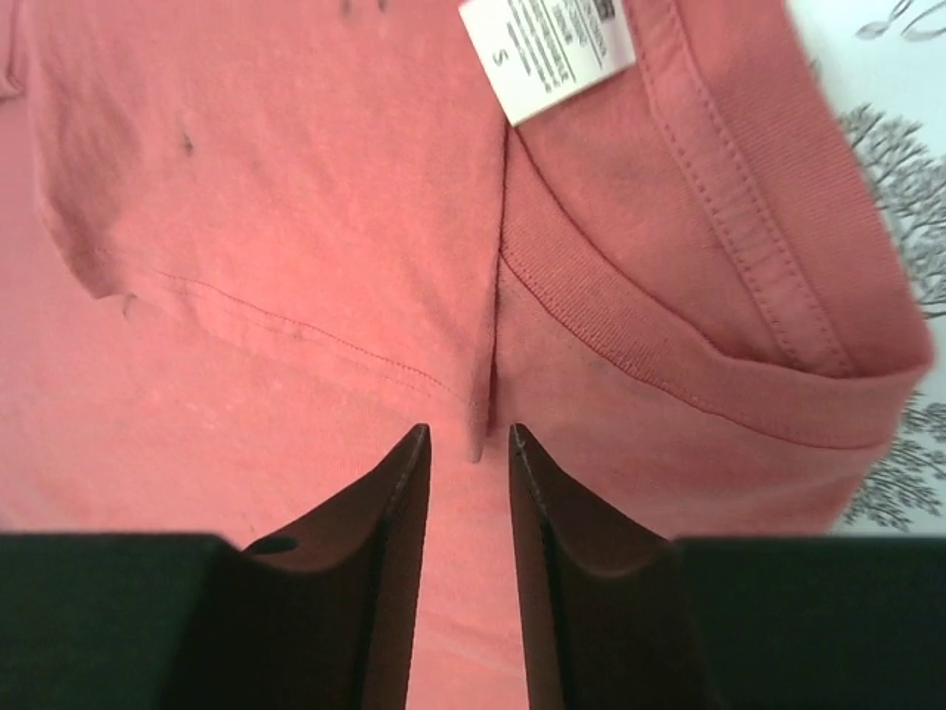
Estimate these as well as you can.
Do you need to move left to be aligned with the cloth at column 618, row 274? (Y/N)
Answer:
N
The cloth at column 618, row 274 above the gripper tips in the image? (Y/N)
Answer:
Y
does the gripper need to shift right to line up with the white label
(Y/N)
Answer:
Y
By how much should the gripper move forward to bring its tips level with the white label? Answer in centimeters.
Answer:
4.3
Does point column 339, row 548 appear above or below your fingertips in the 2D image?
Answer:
below
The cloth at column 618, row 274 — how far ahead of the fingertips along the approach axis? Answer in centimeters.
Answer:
3.0
